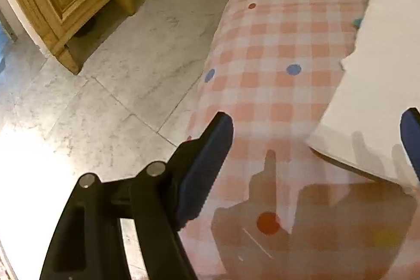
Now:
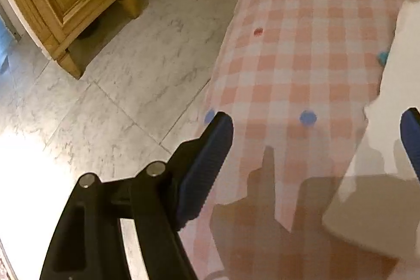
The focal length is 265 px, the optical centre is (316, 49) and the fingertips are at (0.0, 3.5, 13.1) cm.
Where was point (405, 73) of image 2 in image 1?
[376, 36]
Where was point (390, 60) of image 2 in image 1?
[363, 25]
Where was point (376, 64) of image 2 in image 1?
[351, 30]
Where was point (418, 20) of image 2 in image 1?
out of view
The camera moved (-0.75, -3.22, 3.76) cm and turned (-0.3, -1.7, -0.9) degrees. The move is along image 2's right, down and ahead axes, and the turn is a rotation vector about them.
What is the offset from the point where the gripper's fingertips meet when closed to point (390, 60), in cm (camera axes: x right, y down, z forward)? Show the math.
In image 1: (363, 25)
Lens distortion: small
With the camera's turn undone = (363, 25) rotated by (0.3, 1.7, 0.9) degrees = (372, 24)
Shift in y = 24 - 60 = -36 px
Pixels from centre = 24 - 49 = -25 px
Depth = (focal length * move down - pixels from centre * move ahead) / shift = (265 * (-3.22) - (-25) * 3.76) / (-36) = (-853.3 - (-94)) / (-36) = -759.3 / (-36) = 21.1 cm
Right of the camera ≈ 6.1 cm
Down from the camera ≈ 0.9 cm
From the fingertips = (right, down, depth) - fingertips = (6.1, 0.9, 21.1) - (0.0, 3.5, 13.1) = (6.1, -2.6, 8.0) cm
Between the fingers? no
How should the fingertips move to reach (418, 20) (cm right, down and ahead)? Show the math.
In image 1: out of view, so can't triangulate
Estimated depth ≈ 21.2 cm
Right of the camera ≈ 8.6 cm
Down from the camera ≈ -2.4 cm
From the fingertips = (right, down, depth) - fingertips = (8.6, -2.4, 21.2) - (0.0, 3.5, 13.1) = (8.6, -5.9, 8.1) cm
Between the fingers? no
